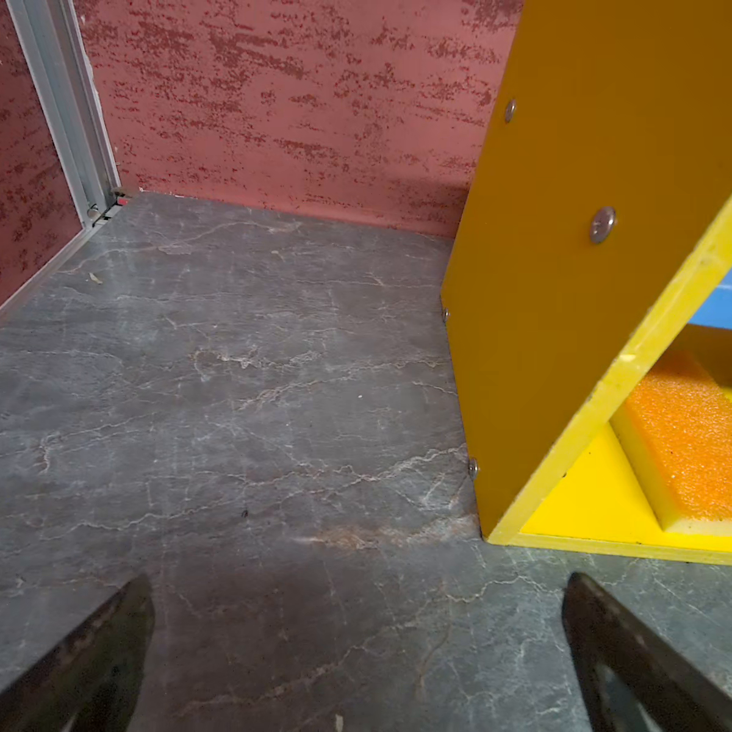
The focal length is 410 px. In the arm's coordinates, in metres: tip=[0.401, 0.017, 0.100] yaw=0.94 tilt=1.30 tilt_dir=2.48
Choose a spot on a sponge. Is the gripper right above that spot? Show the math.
Sponge: pixel (717, 486)
Spot straight below the gripper: (325, 698)
Offset right in the picture ≈ 0.189 m
Offset up in the picture ≈ 0.076 m
Picture right, in the arm's axes = (cos(yaw), sin(yaw)) = (cos(0.94), sin(0.94)) = (0.590, 0.808)
Picture up, in the arm's axes = (-sin(yaw), cos(yaw)) = (-0.808, 0.590)
Move = offset right · picture right + offset up · picture up = 0.189 · (0.590, 0.808) + 0.076 · (-0.808, 0.590) = (0.050, 0.198) m
Target = tip + move = (0.401, 0.017) + (0.050, 0.198) = (0.451, 0.215) m
Length of the move = √(0.050² + 0.198²) = 0.204 m
Lined up (within 0.02 m)? 0.204 ≥ 0.02, so no
